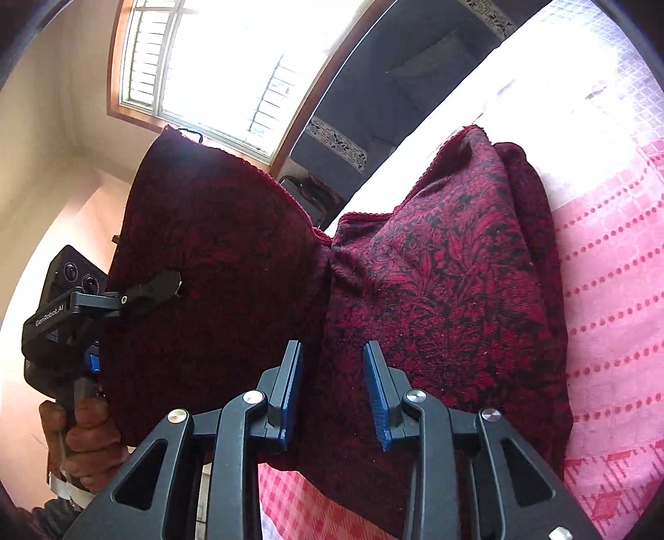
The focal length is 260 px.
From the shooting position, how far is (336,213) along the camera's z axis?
4.493 ft

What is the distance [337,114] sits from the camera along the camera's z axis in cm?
104.2

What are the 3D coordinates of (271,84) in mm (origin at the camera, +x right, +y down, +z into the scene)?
(-391, -1304, 1272)

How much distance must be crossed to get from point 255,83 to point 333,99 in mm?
761

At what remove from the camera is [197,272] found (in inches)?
5.62

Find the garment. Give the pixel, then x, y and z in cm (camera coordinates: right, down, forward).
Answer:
(448,281), at (6.2, 0.0, 12.4)

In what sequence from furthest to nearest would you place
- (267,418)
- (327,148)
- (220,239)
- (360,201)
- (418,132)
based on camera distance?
(327,148), (360,201), (418,132), (220,239), (267,418)

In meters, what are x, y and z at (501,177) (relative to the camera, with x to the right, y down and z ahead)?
(0.097, -0.060, 0.112)

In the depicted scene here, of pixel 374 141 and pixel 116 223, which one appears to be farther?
pixel 116 223

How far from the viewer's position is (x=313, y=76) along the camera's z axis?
1180 millimetres

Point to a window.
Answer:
(216, 67)

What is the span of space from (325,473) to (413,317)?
0.419ft

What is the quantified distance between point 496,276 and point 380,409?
78 mm

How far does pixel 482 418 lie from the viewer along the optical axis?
0.06 metres

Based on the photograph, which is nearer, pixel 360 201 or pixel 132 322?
pixel 132 322

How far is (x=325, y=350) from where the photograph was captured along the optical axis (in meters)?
0.18

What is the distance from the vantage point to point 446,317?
119 millimetres

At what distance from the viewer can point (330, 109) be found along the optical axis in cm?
103.5

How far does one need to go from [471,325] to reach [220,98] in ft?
6.75
